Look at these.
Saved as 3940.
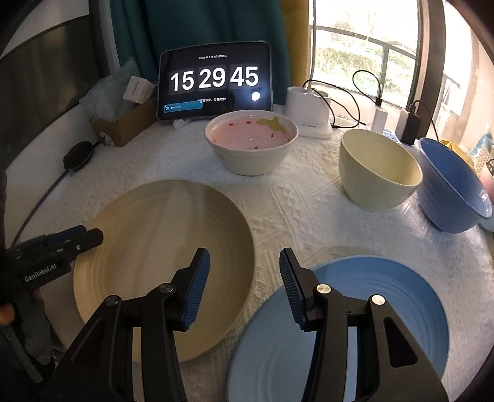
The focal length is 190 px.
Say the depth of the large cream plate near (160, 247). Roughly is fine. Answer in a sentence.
Looking through the camera, the large cream plate near (160, 247) is about 18 centimeters away.
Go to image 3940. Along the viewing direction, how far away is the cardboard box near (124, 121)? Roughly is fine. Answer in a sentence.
The camera sees the cardboard box near (124, 121) at a depth of 30 centimeters.
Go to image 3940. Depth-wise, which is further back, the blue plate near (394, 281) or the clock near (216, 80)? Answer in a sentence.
Depth comparison of the blue plate near (394, 281) and the clock near (216, 80): the farther is the clock.
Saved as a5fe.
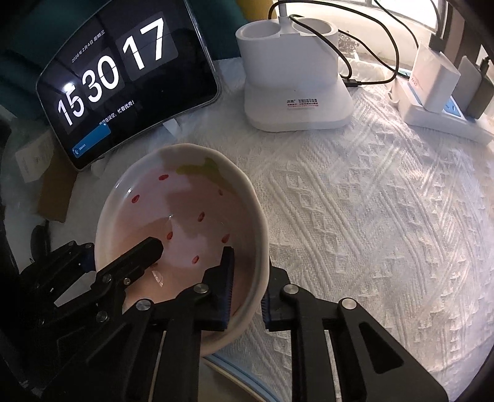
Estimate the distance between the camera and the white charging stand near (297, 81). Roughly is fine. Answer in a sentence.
In this image, the depth of the white charging stand near (297, 81) is roughly 14 centimeters.
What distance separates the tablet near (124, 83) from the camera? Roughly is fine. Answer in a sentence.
The distance from the camera to the tablet near (124, 83) is 14 centimeters.
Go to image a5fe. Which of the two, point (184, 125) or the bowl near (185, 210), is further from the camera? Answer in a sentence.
Comparing how far point (184, 125) and the bowl near (185, 210) are from the camera, the farther is point (184, 125).
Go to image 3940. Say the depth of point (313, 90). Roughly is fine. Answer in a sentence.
Relative to the camera, point (313, 90) sits at a depth of 31 centimeters.
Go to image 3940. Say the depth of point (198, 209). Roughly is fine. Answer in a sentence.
From where the picture was taken, point (198, 209) is about 21 centimeters away.
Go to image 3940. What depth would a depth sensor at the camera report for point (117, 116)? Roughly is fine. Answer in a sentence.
The estimated depth of point (117, 116) from the camera is 29 centimeters.
